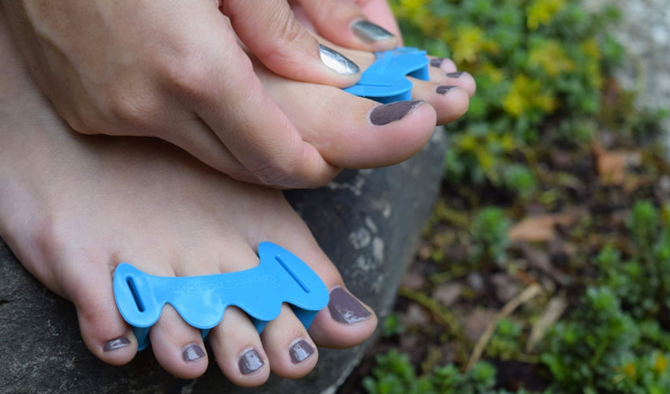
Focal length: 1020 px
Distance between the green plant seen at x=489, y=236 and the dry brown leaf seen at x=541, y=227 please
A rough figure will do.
6 cm
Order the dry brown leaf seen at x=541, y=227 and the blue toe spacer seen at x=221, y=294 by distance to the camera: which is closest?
The blue toe spacer
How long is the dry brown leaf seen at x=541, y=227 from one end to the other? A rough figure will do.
4 cm
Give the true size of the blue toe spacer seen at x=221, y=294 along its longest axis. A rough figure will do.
9 cm
